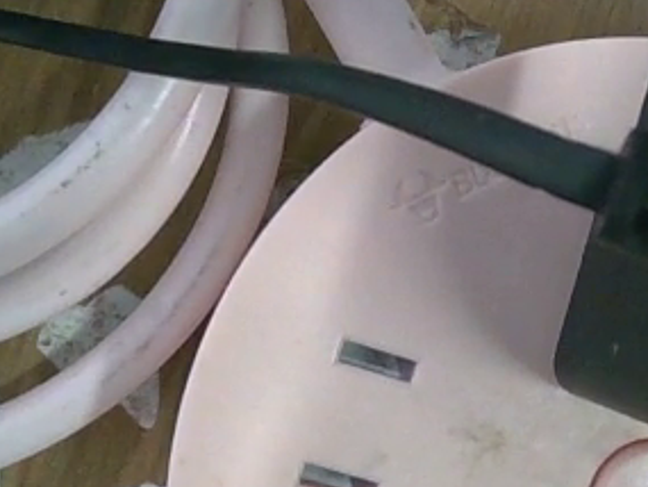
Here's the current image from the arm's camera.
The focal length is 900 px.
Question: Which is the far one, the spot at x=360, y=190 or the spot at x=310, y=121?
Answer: The spot at x=310, y=121 is further away.

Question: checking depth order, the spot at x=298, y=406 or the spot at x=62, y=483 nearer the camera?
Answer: The closer one is the spot at x=298, y=406.

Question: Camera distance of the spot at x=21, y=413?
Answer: 11.2 cm.

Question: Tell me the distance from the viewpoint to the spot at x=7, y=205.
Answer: Approximately 10.0 cm.

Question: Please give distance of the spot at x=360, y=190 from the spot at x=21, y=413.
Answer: About 5.2 cm, straight-line.

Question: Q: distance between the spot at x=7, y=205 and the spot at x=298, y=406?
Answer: I'd say 3.8 cm.

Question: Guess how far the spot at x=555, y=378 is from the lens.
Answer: I'd estimate 9.0 cm.

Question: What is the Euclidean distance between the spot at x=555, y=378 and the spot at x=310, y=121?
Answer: Somewhere around 5.0 cm.

